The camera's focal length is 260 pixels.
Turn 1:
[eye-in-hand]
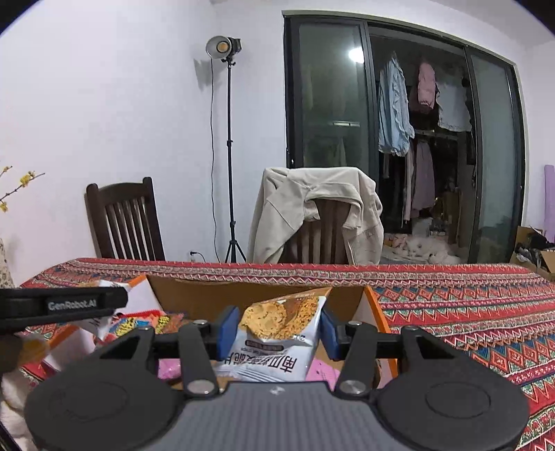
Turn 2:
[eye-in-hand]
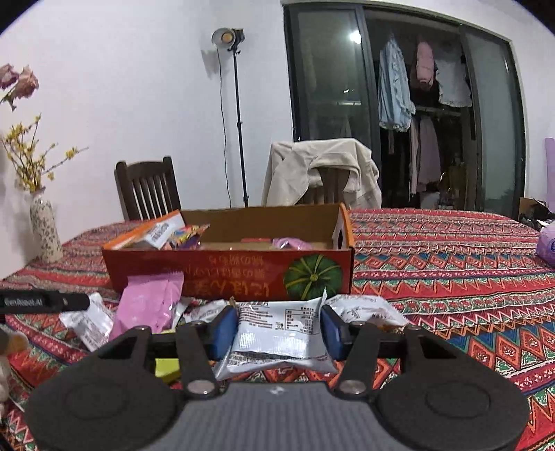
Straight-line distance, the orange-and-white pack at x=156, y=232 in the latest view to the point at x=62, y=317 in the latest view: 17.3 cm.
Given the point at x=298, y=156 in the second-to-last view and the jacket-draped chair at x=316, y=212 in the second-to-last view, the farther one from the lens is the point at x=298, y=156 in the second-to-last view.
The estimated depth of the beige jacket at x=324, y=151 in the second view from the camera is 113.3 cm.
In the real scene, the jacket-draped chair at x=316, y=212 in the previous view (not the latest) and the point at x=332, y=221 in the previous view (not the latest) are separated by 8.2 cm, point to point.
